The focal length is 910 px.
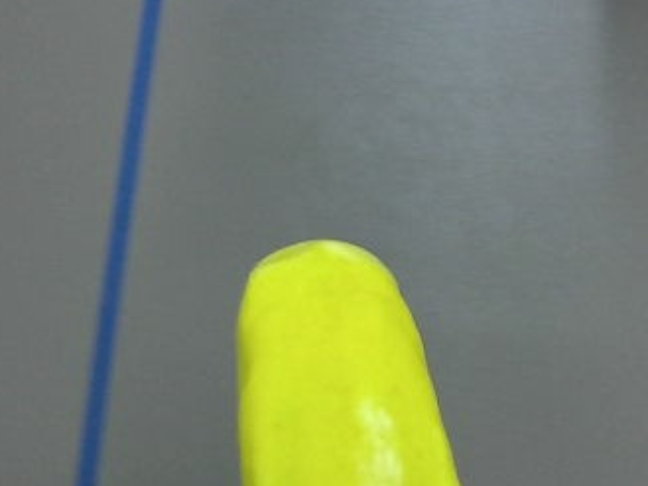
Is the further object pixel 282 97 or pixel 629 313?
pixel 282 97

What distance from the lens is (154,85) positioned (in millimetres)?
472

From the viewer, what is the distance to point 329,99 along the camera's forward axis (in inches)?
18.26

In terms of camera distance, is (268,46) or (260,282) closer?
(260,282)

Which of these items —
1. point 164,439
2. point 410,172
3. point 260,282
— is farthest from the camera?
point 410,172

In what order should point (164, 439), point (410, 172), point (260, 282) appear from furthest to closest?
point (410, 172) → point (164, 439) → point (260, 282)

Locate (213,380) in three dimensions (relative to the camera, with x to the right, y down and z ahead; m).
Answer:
(-0.052, 0.065, 0.426)

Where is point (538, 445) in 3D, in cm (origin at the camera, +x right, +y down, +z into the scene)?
(9.7, 9.1, 41.0)

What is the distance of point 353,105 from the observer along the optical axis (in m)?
0.462

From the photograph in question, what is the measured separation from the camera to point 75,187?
458 mm

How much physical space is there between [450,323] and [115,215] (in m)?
0.173

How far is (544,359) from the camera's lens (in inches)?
16.54

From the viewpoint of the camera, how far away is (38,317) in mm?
440

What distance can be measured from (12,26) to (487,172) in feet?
0.862

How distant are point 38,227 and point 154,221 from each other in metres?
0.059

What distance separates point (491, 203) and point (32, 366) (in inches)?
9.23

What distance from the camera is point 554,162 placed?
0.447 meters

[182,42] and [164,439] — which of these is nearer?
[164,439]

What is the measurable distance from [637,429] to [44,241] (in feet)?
0.970

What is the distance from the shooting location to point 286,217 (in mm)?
447

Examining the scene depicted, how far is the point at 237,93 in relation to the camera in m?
0.467

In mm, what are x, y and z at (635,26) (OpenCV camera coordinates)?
(159, -111, 465)
